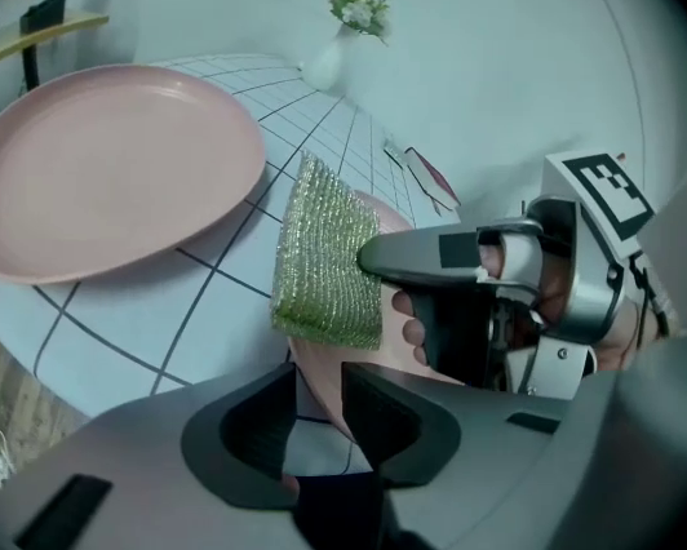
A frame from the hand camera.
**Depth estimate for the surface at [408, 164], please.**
58.3 centimeters

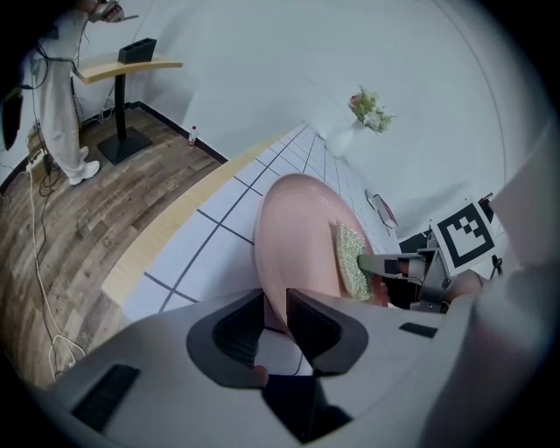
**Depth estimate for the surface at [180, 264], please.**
8.6 centimeters

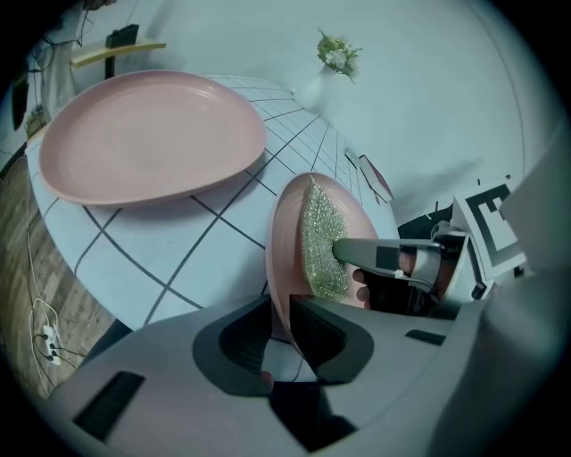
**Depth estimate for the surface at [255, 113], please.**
15.1 centimeters

